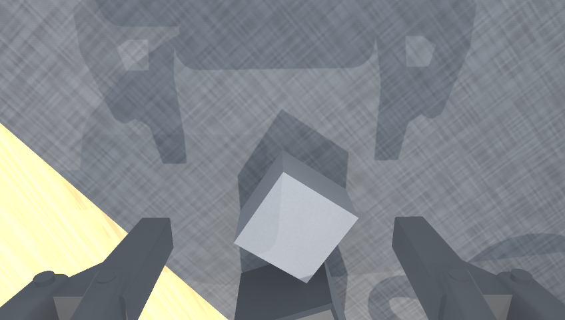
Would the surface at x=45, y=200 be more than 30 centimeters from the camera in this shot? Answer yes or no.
no
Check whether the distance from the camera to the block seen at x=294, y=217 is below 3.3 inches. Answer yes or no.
no
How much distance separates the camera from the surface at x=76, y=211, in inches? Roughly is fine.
around 6 inches
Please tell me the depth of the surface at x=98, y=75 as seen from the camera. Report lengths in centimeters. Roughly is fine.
around 14 centimeters
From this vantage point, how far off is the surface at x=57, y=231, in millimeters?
around 164 millimeters
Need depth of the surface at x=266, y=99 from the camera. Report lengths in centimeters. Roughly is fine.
around 14 centimeters
